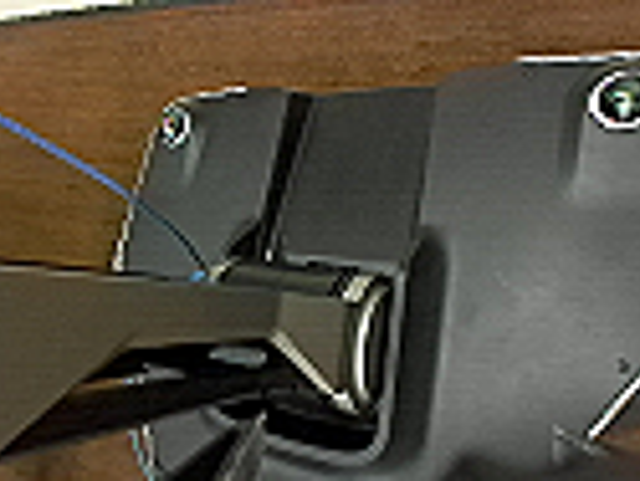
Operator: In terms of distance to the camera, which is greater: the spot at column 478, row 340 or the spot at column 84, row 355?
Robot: The spot at column 478, row 340
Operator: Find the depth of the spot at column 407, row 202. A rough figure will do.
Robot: About 50 cm
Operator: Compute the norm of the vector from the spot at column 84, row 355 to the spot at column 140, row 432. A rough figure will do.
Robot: About 44 cm
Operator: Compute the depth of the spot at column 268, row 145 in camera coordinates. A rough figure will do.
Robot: About 58 cm
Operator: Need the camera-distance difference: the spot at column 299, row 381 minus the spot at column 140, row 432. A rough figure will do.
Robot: About -23 cm
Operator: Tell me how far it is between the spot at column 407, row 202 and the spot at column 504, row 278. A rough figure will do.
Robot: About 14 cm
